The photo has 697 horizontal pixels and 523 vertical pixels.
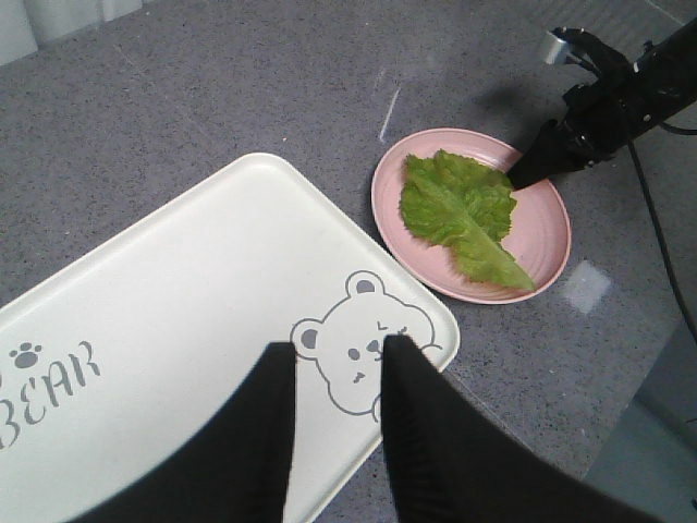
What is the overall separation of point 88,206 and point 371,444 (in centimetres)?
30.4

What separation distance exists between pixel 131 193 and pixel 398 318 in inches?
10.15

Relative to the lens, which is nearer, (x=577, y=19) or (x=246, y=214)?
(x=246, y=214)

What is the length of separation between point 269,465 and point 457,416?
30 millimetres

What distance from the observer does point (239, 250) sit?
0.46 metres

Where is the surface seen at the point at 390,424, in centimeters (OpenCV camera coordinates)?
(1.1, 3.7, 10.7)

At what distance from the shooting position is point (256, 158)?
1.669 feet

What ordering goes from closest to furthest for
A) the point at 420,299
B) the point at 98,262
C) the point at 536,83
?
the point at 98,262
the point at 420,299
the point at 536,83

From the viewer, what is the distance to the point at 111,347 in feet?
1.31

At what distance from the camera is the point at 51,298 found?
16.22 inches

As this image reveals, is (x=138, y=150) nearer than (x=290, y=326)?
No

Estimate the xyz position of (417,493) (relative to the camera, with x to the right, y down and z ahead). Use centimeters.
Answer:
(1.3, 4.0, 8.6)

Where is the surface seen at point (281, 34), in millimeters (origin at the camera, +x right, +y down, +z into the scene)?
(-62, -234, 616)

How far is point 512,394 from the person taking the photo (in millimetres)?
444

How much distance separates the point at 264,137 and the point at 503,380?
1.037ft

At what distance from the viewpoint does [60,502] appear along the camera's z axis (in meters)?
0.35

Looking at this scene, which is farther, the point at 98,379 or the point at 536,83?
the point at 536,83

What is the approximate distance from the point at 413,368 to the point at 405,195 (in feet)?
1.41

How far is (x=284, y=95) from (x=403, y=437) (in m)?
0.51

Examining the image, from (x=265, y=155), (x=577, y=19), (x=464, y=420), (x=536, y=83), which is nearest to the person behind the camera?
(x=464, y=420)

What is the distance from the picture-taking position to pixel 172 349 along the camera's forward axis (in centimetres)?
40.8

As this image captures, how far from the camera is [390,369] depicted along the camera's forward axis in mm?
105

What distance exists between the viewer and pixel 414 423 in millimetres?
88
